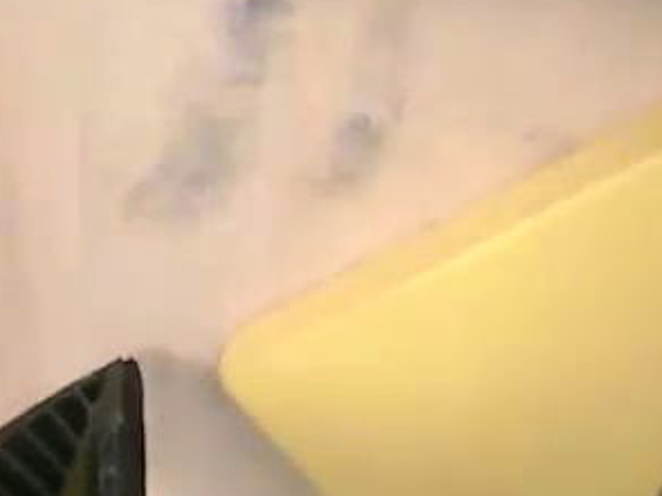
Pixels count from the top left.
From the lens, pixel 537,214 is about 10.7 cm away.
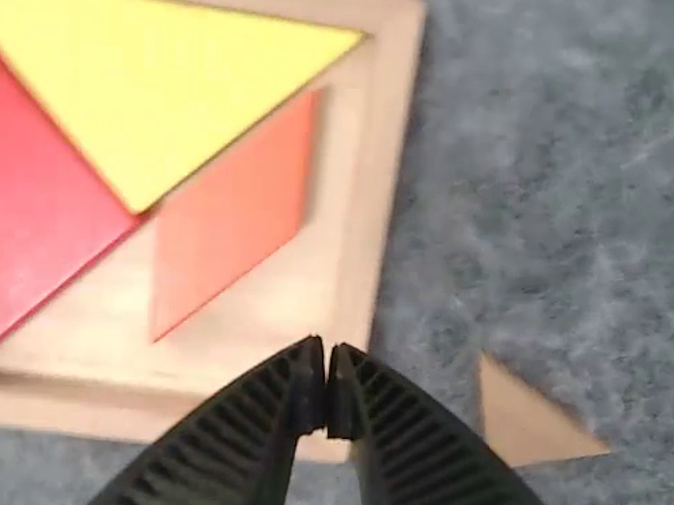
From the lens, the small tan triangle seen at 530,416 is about 16.8 cm away.
